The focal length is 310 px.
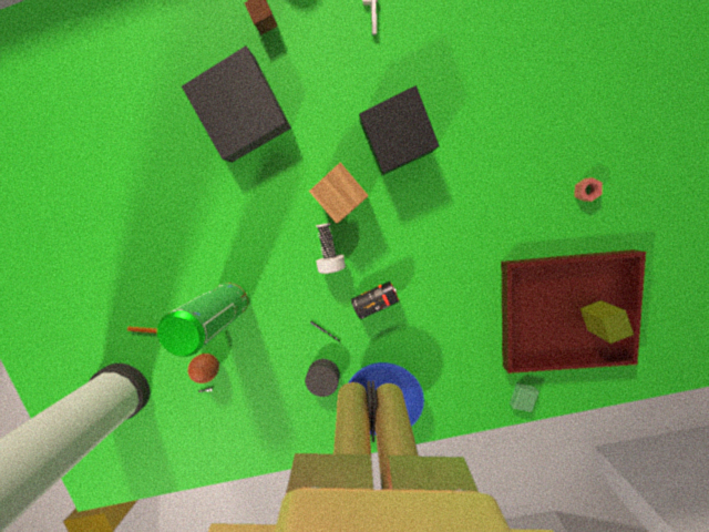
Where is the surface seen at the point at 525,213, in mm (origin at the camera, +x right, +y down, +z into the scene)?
(233, -72, 423)

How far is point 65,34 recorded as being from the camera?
406mm

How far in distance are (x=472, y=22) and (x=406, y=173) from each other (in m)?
0.19

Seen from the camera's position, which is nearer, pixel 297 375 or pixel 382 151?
pixel 382 151

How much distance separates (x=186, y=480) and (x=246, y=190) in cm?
50.2

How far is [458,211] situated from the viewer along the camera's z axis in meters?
0.43

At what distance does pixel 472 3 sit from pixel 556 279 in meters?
0.37

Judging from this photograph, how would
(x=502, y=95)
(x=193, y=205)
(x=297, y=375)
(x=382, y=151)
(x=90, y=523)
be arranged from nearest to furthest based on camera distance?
(x=382, y=151) → (x=502, y=95) → (x=193, y=205) → (x=297, y=375) → (x=90, y=523)

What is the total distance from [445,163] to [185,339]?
15.01 inches

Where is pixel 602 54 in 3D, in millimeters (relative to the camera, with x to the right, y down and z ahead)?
(305, -260, 383)

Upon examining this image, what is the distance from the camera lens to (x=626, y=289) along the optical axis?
43.4cm

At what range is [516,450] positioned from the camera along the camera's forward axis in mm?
1467

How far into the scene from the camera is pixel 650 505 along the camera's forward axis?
1160mm

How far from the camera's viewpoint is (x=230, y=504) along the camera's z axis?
1602mm

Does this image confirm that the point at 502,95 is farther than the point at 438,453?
No

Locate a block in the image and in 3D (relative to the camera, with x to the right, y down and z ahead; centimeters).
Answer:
[338,193], at (-2.0, -8.8, 37.9)

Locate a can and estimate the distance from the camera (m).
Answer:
[201,319], 0.339 m

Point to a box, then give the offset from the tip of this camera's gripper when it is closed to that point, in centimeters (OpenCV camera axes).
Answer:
(399, 131), offset (4.6, -21.8, 22.8)

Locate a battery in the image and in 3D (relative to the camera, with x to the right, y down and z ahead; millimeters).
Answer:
(374, 300), at (28, 47, 422)

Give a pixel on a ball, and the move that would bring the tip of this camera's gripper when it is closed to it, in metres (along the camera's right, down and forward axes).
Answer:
(203,368), offset (-0.224, 0.088, 0.309)

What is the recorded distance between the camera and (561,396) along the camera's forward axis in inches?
18.57

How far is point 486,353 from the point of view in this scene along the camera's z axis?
1.522ft

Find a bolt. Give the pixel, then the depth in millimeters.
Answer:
(328, 252), 419 millimeters
